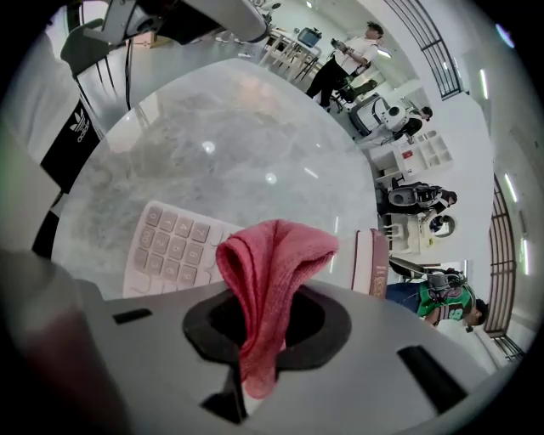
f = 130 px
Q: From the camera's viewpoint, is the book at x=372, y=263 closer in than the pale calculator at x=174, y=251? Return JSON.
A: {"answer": false}
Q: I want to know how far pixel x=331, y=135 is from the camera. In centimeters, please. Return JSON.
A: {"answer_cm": 32}
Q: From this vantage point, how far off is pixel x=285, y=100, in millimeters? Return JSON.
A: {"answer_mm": 256}
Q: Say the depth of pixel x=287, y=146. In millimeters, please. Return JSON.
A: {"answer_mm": 222}
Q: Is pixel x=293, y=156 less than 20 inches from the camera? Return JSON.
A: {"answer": true}
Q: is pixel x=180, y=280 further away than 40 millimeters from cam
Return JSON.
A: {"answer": true}
